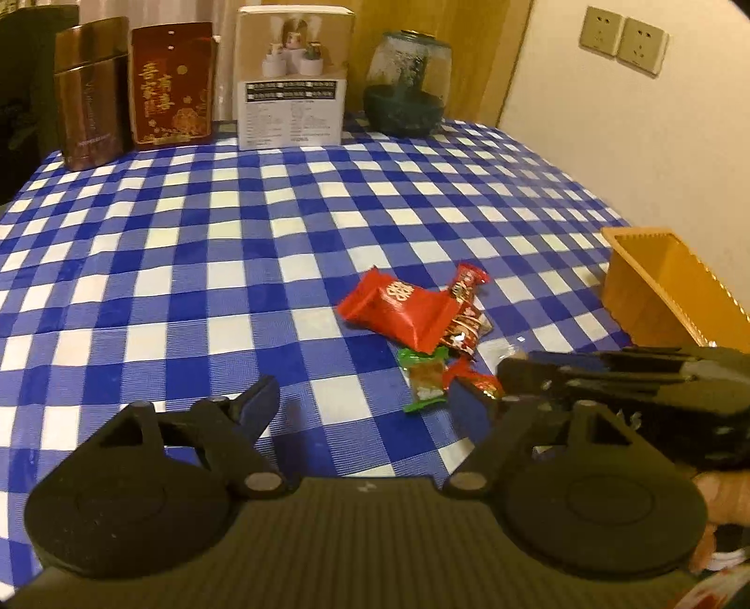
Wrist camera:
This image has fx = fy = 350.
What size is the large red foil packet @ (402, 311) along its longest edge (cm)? 6.2 centimetres.
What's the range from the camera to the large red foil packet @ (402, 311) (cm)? 20.6 centimetres.
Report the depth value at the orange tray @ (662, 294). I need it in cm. 19.6 centimetres.
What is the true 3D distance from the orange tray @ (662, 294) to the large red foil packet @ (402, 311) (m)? 0.206 metres.
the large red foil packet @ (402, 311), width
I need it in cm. 3.6 centimetres.
